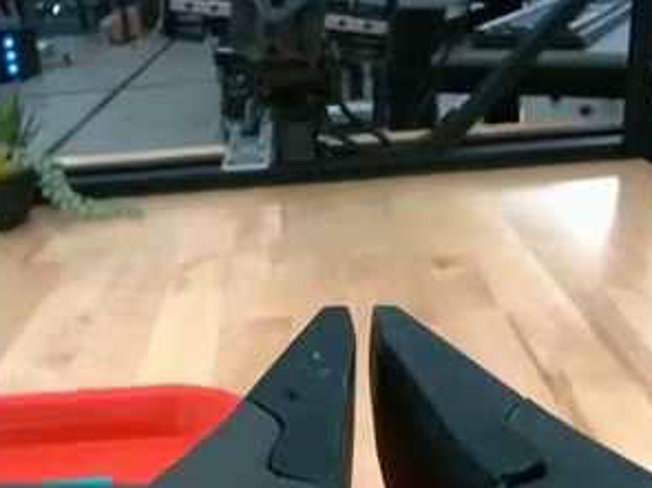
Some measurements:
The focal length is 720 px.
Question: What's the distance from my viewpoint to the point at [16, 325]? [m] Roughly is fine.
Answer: The depth is 0.50 meters.

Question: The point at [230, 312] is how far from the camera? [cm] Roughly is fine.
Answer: It's about 51 centimeters away.

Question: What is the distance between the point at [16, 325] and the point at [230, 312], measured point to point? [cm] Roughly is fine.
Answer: 15 centimeters or so.

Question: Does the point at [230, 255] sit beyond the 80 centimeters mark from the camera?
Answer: no

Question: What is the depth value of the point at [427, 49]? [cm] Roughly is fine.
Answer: It's roughly 105 centimeters from the lens.

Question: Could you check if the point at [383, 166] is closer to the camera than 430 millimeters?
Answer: no

